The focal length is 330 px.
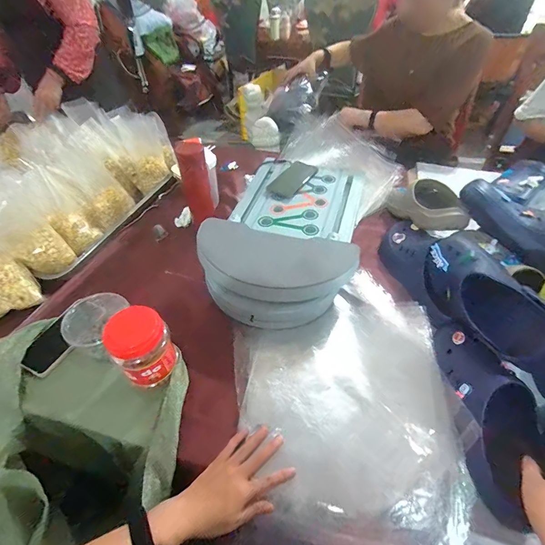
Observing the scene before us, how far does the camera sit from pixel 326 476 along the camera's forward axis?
0.473 metres

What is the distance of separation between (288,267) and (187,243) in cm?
33.2

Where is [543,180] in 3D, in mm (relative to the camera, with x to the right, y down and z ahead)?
(707, -241, 859)

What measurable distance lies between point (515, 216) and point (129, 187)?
937 mm

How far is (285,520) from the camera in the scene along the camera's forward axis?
454 millimetres

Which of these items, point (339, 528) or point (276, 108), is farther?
point (276, 108)

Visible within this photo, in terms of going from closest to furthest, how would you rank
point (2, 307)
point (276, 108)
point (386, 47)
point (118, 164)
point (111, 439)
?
point (111, 439) → point (2, 307) → point (118, 164) → point (386, 47) → point (276, 108)

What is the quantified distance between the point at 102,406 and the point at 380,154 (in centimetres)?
91.5

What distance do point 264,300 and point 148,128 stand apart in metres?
0.593

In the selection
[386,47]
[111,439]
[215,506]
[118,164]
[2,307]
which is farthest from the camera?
[386,47]

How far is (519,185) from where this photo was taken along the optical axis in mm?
832

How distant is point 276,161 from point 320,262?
0.462 meters

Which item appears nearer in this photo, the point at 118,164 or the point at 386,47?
the point at 118,164

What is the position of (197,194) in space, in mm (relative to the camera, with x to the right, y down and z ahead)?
(-192, -198, 837)

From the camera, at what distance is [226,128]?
2.455m

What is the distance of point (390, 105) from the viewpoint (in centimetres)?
117.9

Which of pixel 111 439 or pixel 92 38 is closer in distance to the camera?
pixel 111 439

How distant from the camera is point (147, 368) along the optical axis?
1.688ft

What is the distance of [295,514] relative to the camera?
1.494 feet

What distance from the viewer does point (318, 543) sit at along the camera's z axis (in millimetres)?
432

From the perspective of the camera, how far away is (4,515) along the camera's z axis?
0.888 meters

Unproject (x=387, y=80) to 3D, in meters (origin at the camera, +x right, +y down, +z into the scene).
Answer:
(0.398, -0.664, 1.136)

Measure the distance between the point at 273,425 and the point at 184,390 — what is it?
0.516 ft
